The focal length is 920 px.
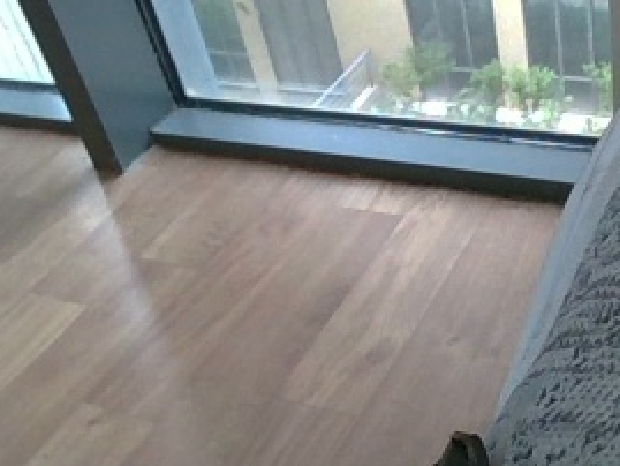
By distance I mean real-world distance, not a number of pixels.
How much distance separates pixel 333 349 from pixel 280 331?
0.265ft

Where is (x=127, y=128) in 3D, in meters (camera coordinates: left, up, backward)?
(0.287, 0.166, -1.515)

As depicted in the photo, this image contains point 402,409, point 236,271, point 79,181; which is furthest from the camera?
point 79,181

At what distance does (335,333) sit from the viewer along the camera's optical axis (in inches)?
41.70

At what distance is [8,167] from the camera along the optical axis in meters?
1.625

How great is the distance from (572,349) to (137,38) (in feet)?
4.849

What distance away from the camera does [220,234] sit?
1.292m

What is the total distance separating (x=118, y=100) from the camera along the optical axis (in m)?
1.492

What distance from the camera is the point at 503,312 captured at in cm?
101.5

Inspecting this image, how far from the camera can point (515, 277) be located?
105.8 centimetres

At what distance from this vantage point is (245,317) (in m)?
1.127

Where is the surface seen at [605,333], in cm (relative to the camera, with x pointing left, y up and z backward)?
(-3.0, -1.0, -8.9)

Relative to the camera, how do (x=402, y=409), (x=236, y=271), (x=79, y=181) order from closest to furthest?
(x=402, y=409) → (x=236, y=271) → (x=79, y=181)

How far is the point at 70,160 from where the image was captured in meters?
1.592

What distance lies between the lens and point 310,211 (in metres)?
1.285

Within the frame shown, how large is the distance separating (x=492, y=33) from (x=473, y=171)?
0.186 m

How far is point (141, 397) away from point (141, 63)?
2.161ft

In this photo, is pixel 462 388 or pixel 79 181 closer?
pixel 462 388

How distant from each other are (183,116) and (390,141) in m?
0.399

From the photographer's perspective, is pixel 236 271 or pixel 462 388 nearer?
pixel 462 388

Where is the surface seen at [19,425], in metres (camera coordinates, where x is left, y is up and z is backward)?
(0.326, -0.219, -1.070)

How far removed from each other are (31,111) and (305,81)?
0.575 m
